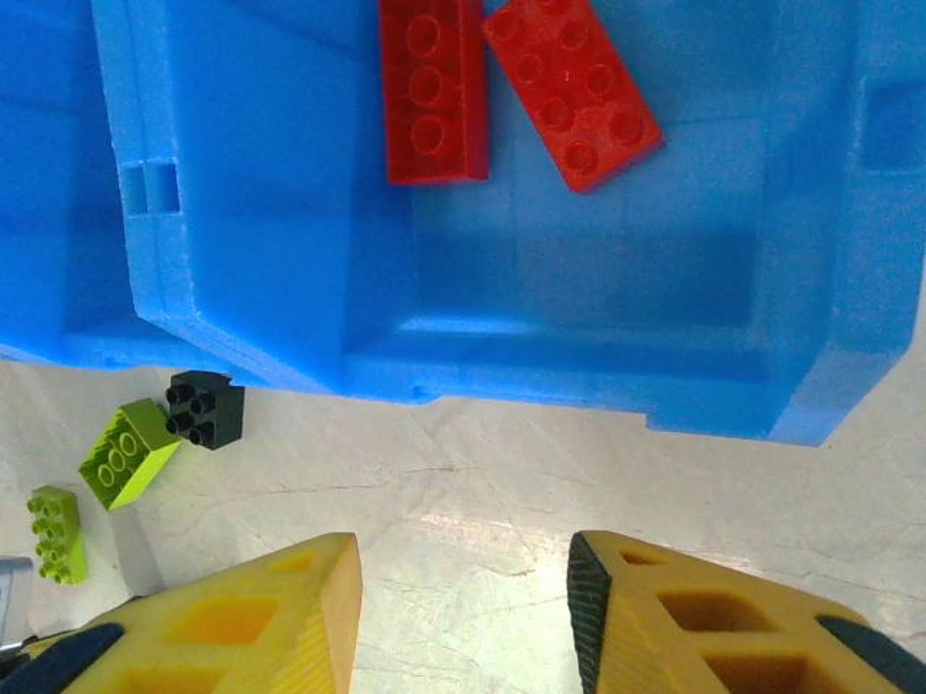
Quick one: lateral offset from the jaws to the lime-green brick at pixel 133,448, in mm? Leave out the unit. Use signs: + is left.
176
Teleop check: in the wrist view, should I jog up or down to line up with the blue tray at pixel 728,292, and how far, in mm? Leave out the unit. Count up as positive.
6
What's the along-axis gap between the gripper tips and the blue tray at pixel 728,292, in mm? Leave out the unit.
110
The blue tray at pixel 728,292 is to the right of the end effector, true?
yes
How far does the hand have to reach forward to get level with the green lego at pixel 55,524, in mm? Leave out the unit.
211
The green lego at pixel 55,524: left or right of the hand?
left
